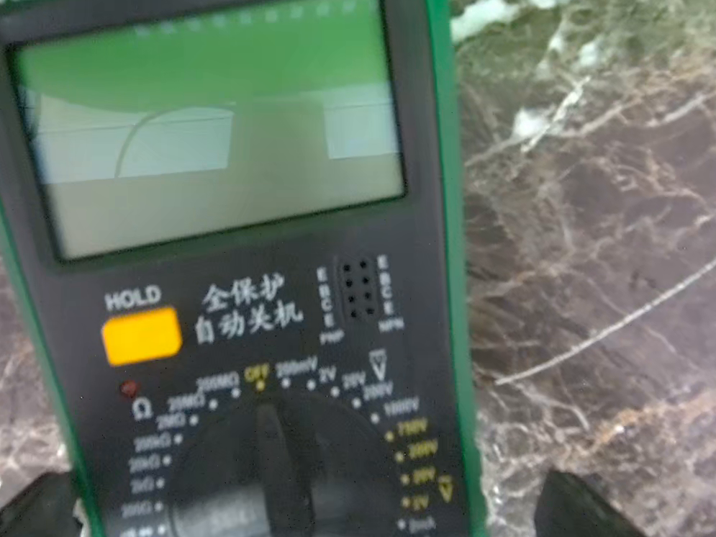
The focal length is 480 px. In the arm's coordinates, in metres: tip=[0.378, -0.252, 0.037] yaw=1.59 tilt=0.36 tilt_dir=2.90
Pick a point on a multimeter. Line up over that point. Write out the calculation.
Multimeter: pixel (208, 129)
Spot straight below the gripper: (307, 497)
Gap right in the picture ≈ -0.018 m
Gap up in the picture ≈ 0.066 m
Picture right, in the arm's axes = (cos(yaw), sin(yaw)) = (cos(1.59), sin(1.59)) = (-0.019, 1.000)
Picture up, in the arm's axes = (-sin(yaw), cos(yaw)) = (-1.000, -0.019)
Move = gap right * picture right + gap up * picture up = -0.018 * (-0.019, 1.000) + 0.066 * (-1.000, -0.019) = (-0.066, -0.019) m
Goal = tip + move = (0.378, -0.252) + (-0.066, -0.019) = (0.312, -0.271) m
Distance to move = sqrt((-0.066)^2 + (-0.019)^2) = 0.069 m
Already lined up (within 0.02 m)? 0.069 >= 0.02, so no
